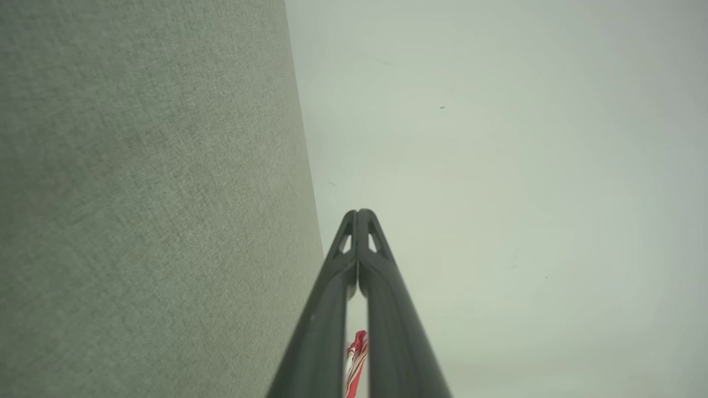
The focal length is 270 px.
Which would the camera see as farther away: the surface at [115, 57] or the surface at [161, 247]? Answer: the surface at [161, 247]
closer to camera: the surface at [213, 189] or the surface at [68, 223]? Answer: the surface at [68, 223]
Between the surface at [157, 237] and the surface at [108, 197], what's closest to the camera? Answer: the surface at [108, 197]
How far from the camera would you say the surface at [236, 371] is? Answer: approximately 24 centimetres
